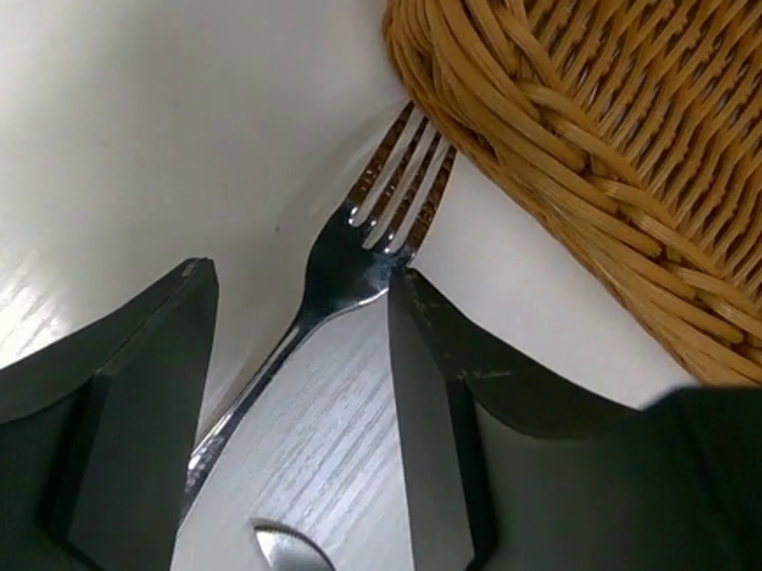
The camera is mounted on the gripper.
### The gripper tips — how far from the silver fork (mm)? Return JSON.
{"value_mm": 29}

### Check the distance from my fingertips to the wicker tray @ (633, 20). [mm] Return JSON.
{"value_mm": 114}

